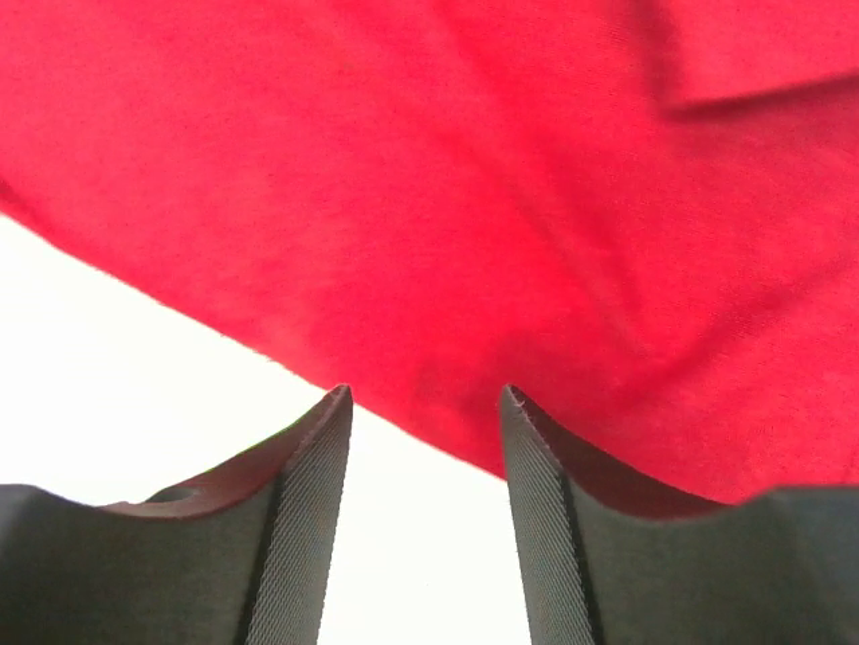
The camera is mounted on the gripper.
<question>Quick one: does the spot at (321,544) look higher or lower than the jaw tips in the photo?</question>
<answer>The spot at (321,544) is lower in the photo.</answer>
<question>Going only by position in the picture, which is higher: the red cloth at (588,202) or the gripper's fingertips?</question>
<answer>The red cloth at (588,202) is higher in the picture.</answer>
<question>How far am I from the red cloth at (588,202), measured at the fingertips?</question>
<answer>About 0.075 m from the red cloth at (588,202).</answer>
